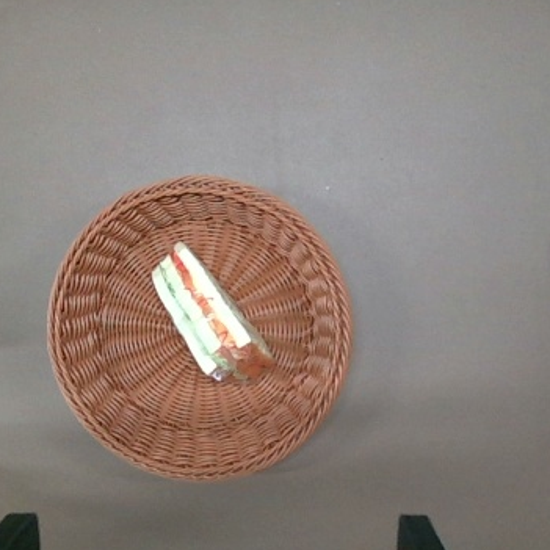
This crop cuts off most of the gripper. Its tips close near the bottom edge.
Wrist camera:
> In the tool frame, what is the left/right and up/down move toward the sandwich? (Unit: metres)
0.039 m left, then 0.003 m up
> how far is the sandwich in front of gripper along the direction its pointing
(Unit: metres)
0.371 m
